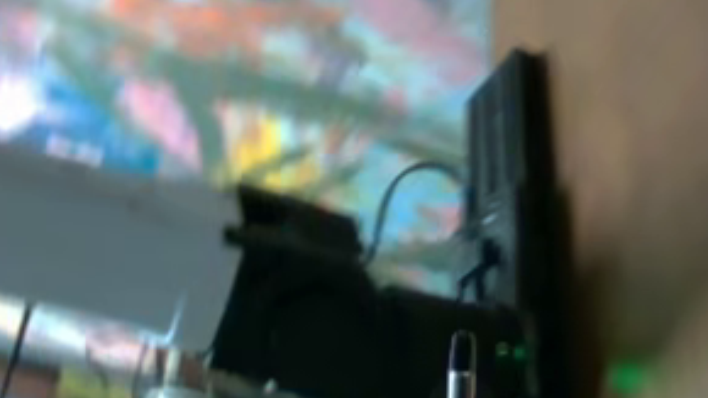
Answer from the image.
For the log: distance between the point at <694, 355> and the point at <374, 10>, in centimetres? 76.5 centimetres
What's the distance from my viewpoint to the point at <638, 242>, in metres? 0.356 metres
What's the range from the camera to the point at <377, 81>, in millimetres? 1101 millimetres
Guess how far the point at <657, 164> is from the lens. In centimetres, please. 35.9 centimetres
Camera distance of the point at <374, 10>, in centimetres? 100.0 centimetres
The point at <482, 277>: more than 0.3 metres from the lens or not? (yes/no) yes
